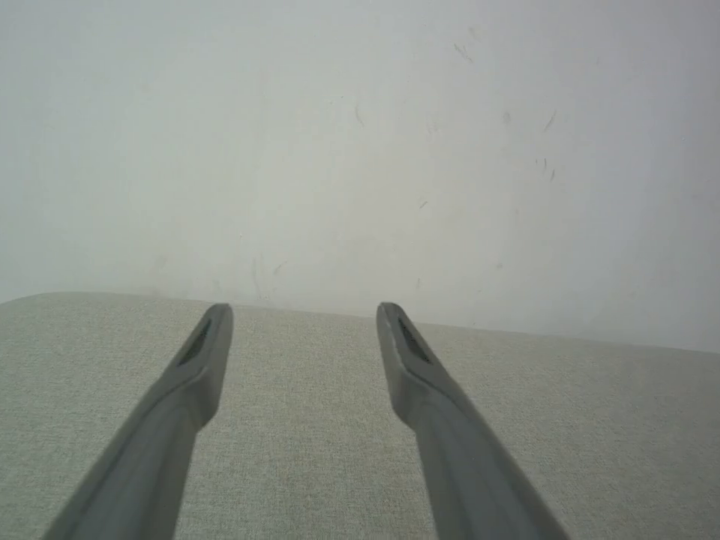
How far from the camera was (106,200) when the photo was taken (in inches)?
18.82

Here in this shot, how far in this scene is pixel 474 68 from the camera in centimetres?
48.4

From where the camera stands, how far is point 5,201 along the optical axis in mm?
453

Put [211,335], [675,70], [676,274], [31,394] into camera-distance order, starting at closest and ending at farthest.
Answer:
[211,335] → [31,394] → [675,70] → [676,274]

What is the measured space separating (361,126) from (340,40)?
0.348ft

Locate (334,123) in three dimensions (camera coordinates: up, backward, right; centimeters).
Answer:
(19.4, -48.5, -3.4)

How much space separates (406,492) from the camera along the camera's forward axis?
23.8 cm

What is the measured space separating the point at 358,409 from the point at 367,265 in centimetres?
31.2

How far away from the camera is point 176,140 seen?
460 millimetres

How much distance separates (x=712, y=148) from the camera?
1.924 feet

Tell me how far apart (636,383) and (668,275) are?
0.36m

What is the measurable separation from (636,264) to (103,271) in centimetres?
86.3

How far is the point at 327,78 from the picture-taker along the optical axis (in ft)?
1.51

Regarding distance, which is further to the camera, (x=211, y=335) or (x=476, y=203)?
(x=476, y=203)

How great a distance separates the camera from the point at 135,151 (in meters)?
0.46

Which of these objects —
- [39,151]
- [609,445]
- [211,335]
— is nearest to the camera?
[211,335]

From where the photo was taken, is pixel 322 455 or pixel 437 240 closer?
pixel 322 455

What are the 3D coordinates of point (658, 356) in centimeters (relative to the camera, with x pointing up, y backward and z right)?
(-11.3, -52.0, 38.9)

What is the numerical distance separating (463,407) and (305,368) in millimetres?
278

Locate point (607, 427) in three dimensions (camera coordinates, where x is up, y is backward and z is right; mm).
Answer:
(-136, -340, 212)

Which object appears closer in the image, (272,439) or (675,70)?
(272,439)

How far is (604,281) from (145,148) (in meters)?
0.75

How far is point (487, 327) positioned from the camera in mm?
677
